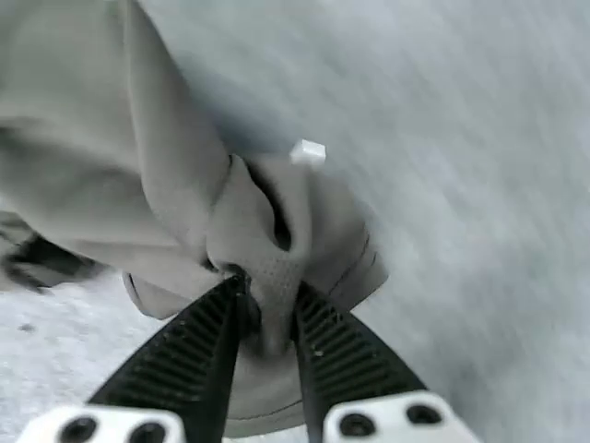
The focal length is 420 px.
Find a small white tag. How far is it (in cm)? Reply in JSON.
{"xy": [308, 152], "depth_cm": 23.7}
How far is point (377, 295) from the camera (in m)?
0.252
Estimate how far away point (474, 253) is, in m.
0.245
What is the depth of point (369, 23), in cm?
22.2
